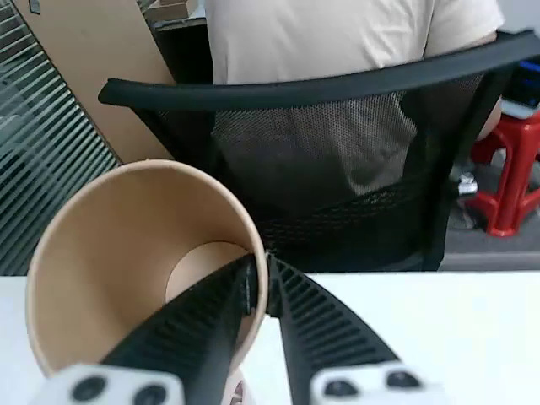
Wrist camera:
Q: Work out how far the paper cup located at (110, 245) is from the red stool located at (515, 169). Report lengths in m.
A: It comes to 1.130 m.
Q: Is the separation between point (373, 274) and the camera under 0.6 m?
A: yes
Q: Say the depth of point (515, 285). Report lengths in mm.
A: About 361 mm.
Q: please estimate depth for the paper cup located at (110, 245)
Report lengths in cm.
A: 16.6 cm, roughly.
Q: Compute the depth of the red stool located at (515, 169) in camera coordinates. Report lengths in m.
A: The red stool located at (515, 169) sits about 1.034 m away.
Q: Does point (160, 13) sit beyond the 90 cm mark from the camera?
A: yes
